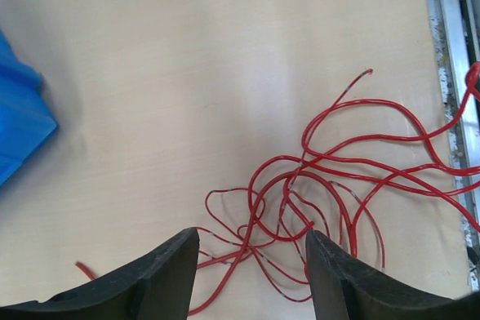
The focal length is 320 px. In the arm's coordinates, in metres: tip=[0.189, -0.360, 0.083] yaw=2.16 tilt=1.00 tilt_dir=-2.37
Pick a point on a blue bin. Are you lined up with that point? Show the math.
Blue bin: pixel (28, 122)
Spot straight below the gripper: (282, 232)
Gap right in the image: about -0.164 m
Gap up in the image: about 0.076 m
Image right, in the arm's axes = (cos(yaw), sin(yaw)) = (cos(2.16), sin(2.16)) = (-0.556, 0.831)
Image up, in the arm's axes = (-sin(yaw), cos(yaw)) = (-0.831, -0.556)
Move = gap right * image right + gap up * image up = -0.164 * (-0.556, 0.831) + 0.076 * (-0.831, -0.556) = (0.028, -0.179) m
New position = tip + move = (0.189, -0.360) + (0.028, -0.179) = (0.217, -0.539) m
Length of the move = sqrt(0.028^2 + (-0.179)^2) = 0.181 m
Lined up (within 0.02 m)? 0.181 >= 0.02, so no
